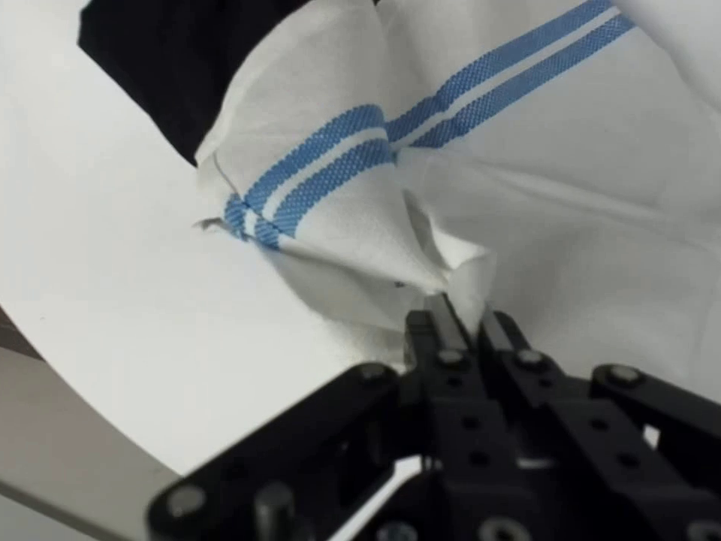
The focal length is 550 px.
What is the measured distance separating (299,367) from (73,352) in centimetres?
35.4

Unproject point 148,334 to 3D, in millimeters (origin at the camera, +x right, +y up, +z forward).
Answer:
(-251, -76, 648)

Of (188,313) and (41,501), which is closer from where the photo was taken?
(188,313)

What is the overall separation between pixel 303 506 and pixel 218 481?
0.02 metres

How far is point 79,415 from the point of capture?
6.822 feet

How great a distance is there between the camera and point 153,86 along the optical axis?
0.35 metres

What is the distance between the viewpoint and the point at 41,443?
1.97m

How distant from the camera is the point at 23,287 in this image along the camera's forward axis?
692 mm

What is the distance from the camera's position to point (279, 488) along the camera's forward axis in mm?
89

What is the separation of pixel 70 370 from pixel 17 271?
160 millimetres

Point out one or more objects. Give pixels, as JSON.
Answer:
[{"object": "white towel", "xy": [562, 150]}]

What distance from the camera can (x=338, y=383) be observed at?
0.12m

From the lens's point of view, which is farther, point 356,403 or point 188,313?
point 188,313

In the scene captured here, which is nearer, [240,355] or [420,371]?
[420,371]

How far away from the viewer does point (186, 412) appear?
0.71m

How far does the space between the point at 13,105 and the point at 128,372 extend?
34.3 centimetres

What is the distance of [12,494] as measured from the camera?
181.0cm

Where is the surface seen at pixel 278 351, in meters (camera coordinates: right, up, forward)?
(-0.086, -0.084, 0.575)
